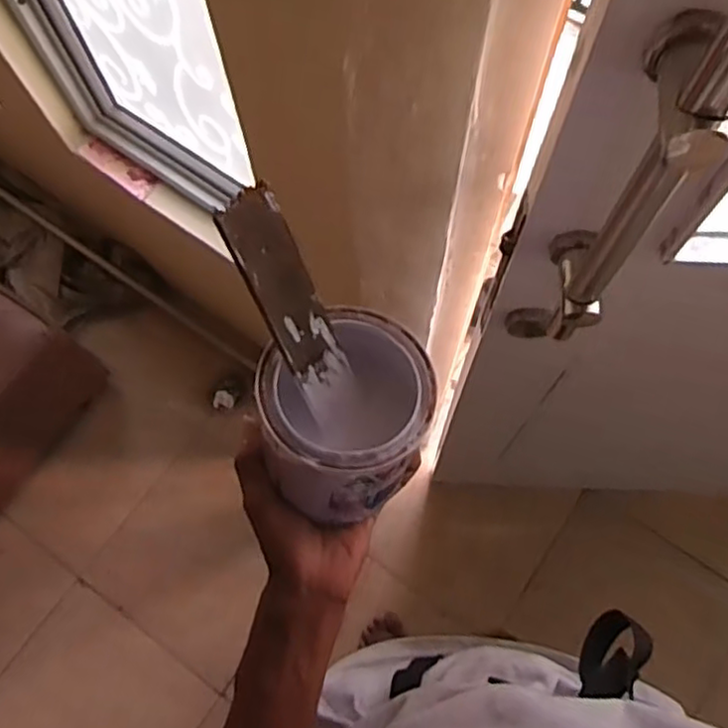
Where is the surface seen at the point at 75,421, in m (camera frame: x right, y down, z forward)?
(-0.697, 0.138, 1.639)

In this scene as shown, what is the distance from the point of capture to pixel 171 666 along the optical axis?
4.822 feet

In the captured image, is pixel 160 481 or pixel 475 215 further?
pixel 160 481

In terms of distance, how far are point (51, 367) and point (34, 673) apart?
0.68 m

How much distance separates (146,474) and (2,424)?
0.34 meters

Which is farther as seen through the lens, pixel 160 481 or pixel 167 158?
pixel 160 481

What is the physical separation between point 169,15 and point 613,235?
24.54 inches

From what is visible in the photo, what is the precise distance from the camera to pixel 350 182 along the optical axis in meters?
0.65

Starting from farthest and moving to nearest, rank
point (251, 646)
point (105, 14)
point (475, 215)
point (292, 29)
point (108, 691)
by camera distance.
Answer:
1. point (108, 691)
2. point (105, 14)
3. point (475, 215)
4. point (292, 29)
5. point (251, 646)

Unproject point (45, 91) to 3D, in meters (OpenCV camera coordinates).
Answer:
(-0.525, -0.448, 1.114)

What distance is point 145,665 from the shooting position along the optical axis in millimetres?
1481

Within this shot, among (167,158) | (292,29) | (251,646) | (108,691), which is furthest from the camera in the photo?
(108,691)

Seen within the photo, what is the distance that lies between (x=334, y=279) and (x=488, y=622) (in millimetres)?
966

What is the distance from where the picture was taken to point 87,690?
4.810 ft

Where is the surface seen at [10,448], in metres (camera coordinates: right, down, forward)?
(-0.757, 0.181, 1.449)

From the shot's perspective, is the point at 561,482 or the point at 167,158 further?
the point at 561,482

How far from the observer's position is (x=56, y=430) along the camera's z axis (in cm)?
156.5

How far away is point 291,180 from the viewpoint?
718mm

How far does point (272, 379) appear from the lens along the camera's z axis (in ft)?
1.29

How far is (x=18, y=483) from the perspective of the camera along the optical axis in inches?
61.26

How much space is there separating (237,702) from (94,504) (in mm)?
1270

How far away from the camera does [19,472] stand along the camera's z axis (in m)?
1.53

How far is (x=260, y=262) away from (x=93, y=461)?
1473mm
